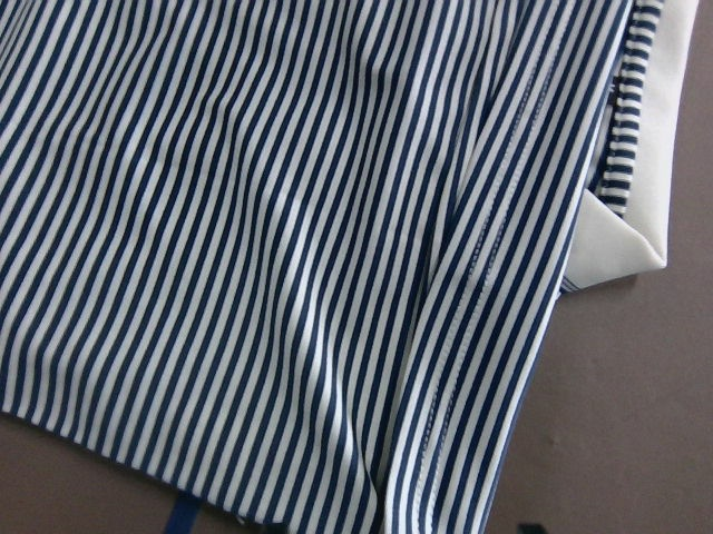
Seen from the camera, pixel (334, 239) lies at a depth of 210 mm.
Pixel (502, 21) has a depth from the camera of 225 mm.
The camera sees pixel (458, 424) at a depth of 198 mm.
